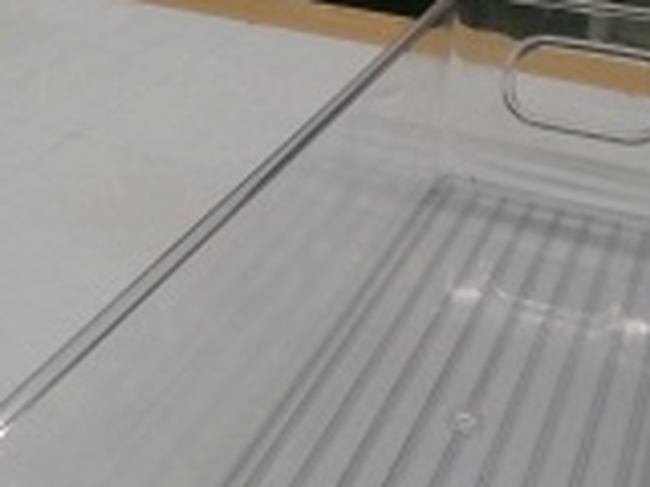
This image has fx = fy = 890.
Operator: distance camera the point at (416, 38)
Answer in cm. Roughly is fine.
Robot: The camera is 27 cm from the point at (416, 38).
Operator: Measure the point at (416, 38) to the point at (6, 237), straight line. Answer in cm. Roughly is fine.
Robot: 15 cm or so.
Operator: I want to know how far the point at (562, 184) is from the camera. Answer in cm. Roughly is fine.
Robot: Depth: 32 cm.
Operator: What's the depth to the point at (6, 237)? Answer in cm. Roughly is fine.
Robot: Around 30 cm.
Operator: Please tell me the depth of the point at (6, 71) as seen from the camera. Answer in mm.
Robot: Its depth is about 423 mm.
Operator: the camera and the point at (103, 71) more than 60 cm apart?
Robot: No.
